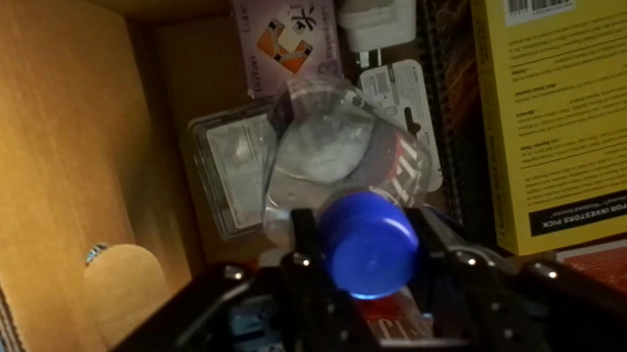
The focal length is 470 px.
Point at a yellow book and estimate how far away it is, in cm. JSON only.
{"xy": [575, 25], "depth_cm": 29.6}
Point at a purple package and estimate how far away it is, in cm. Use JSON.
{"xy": [285, 14], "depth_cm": 27.3}
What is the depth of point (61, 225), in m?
0.154
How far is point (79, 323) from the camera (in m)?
0.152
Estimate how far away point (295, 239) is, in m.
0.149
